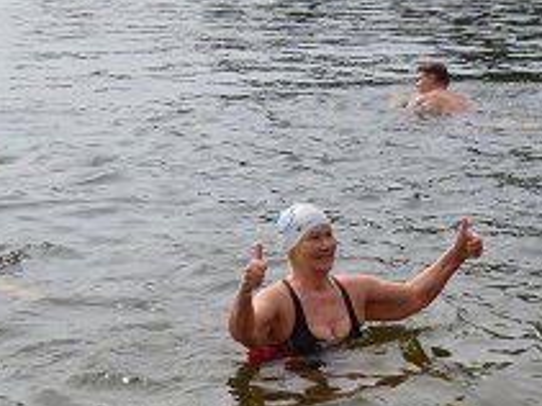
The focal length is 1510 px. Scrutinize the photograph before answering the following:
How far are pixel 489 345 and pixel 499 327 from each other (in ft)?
1.34

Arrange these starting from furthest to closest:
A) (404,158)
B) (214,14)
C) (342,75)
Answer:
(214,14)
(342,75)
(404,158)

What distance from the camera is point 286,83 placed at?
22.3 meters

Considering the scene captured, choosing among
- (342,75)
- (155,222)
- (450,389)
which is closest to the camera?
(450,389)

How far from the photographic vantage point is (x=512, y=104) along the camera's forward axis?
19819 mm

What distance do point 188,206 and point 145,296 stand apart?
3024 millimetres

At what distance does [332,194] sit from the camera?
1494cm

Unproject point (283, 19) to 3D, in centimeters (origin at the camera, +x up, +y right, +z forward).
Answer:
(384, 27, 3149)

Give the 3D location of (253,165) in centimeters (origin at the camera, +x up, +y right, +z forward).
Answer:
(41, -19, 1642)

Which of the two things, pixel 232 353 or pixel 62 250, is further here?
pixel 62 250

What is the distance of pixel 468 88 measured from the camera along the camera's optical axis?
837 inches

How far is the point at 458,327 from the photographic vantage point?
10.8m

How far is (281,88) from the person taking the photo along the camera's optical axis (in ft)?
71.4

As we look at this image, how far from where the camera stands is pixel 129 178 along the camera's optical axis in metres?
16.1

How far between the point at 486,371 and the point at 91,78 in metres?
14.7

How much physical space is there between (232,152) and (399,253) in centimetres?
484

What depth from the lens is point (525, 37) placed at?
27.0 meters

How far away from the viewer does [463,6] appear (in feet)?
108

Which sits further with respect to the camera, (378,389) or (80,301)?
(80,301)

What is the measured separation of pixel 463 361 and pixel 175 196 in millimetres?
5712

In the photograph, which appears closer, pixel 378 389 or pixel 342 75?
pixel 378 389

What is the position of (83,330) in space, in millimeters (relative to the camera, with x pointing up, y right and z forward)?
(-916, -1347, 10958)

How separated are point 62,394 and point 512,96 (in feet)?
39.5
